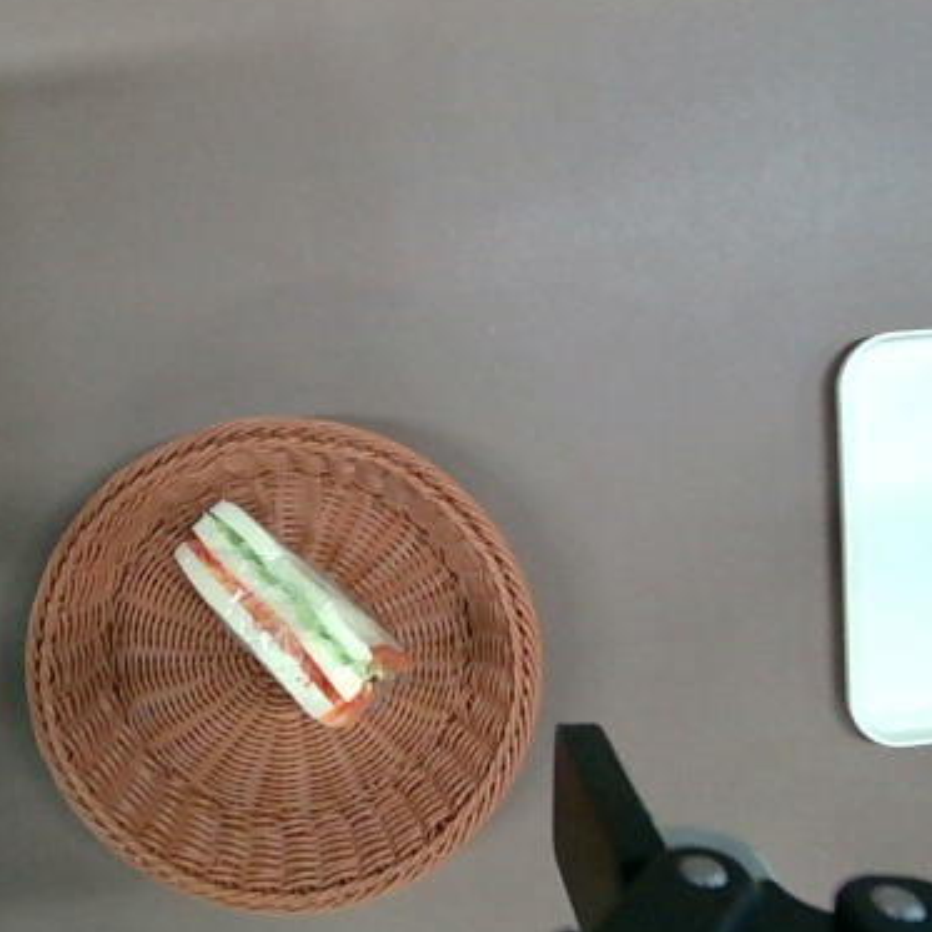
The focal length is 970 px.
The sandwich at pixel x=291, y=615 lies ahead of the gripper tips, along the gripper axis, by 332 millimetres.
To reach the sandwich at pixel x=291, y=615, the hand has to go left.
